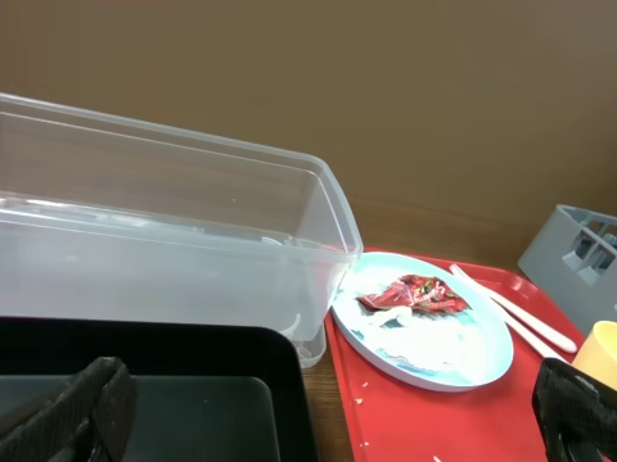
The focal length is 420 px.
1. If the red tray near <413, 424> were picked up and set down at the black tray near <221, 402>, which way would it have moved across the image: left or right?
left
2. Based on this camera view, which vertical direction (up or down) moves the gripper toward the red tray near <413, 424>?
down
